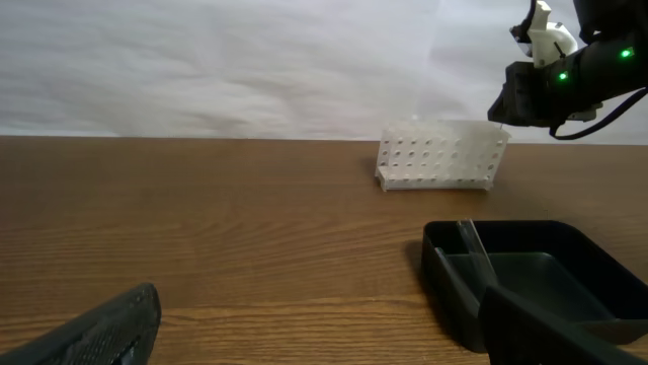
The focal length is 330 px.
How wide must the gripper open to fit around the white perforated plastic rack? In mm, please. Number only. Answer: 101
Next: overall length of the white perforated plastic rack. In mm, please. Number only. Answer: 190
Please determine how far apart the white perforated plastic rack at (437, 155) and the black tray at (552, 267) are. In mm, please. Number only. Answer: 197
